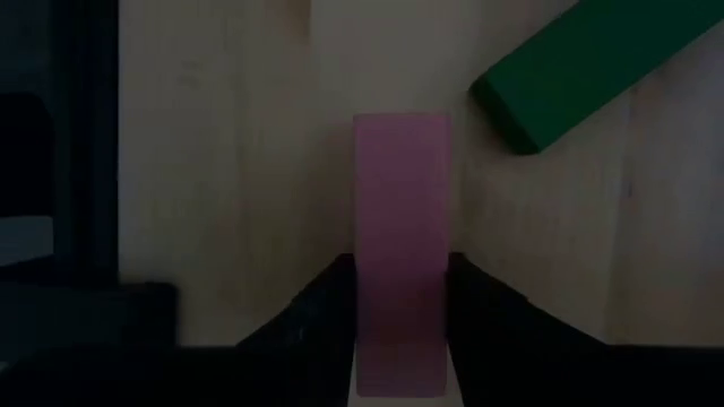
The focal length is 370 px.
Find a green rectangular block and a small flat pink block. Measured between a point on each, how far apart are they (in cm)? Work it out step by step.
Green rectangular block: at (583, 68), depth ≈ 9.0 cm
Small flat pink block: at (401, 249), depth ≈ 8.9 cm
Gap across the image ≈ 6.3 cm
Depth gap = 9.0 - 8.9 = 0.1 cm
Distance = √(gap across the image² + depth gap²) = √(6.3² + 0.1²) = 6.3 cm
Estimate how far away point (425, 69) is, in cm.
10.0
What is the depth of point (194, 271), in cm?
10.7
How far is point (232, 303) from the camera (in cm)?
10.7
